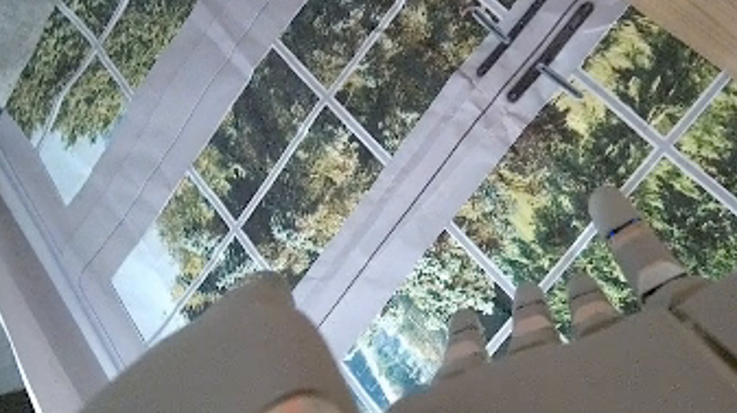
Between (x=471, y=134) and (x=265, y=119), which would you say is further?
(x=265, y=119)

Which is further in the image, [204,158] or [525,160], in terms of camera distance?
[204,158]

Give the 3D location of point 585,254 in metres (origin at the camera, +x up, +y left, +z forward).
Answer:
(-0.044, -0.216, 0.452)

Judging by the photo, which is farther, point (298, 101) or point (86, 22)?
point (86, 22)

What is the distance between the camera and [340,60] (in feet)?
2.033

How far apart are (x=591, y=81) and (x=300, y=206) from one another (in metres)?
0.363

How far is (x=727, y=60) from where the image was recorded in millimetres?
390

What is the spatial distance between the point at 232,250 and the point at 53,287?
1.170ft

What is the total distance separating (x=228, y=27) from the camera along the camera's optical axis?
2.360 feet

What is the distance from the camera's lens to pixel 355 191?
586 mm

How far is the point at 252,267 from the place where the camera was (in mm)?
650

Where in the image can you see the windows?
(425, 145)

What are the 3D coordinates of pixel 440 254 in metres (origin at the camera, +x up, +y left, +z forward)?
(-0.049, -0.081, 0.523)

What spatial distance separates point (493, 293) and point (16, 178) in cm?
83.3

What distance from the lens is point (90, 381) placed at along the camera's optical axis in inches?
30.28

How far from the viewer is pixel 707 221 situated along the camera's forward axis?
40.5cm

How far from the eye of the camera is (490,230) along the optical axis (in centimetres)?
49.9

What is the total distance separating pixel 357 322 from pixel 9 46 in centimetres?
82.3
